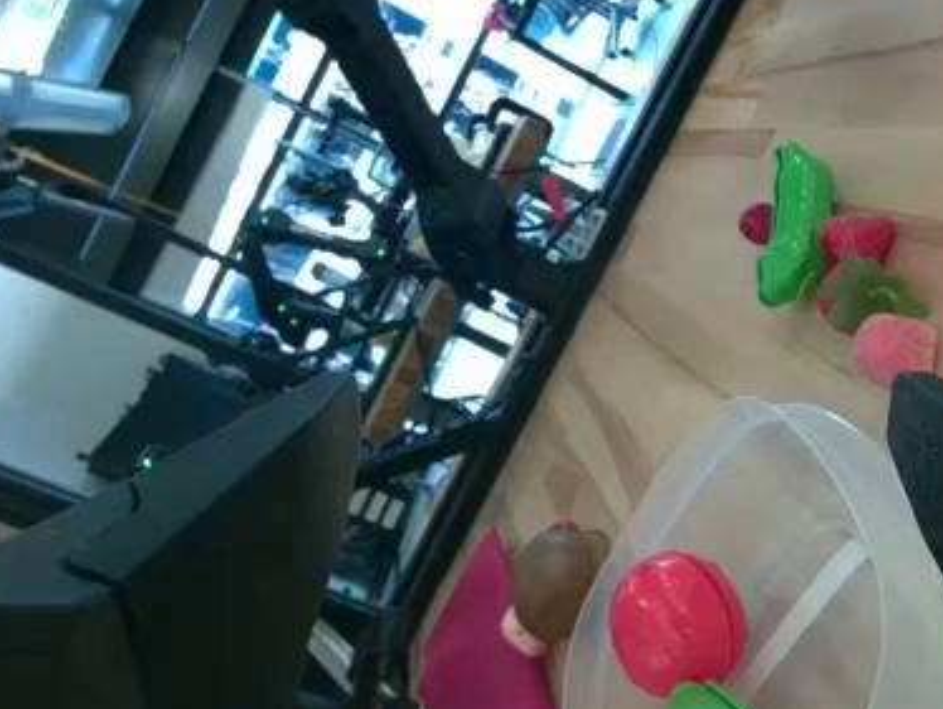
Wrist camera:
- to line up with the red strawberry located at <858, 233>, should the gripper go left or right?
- right
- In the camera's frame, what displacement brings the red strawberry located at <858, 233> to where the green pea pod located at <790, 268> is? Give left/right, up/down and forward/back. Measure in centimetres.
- 2.2 cm to the left, 1.6 cm down, 3.3 cm forward
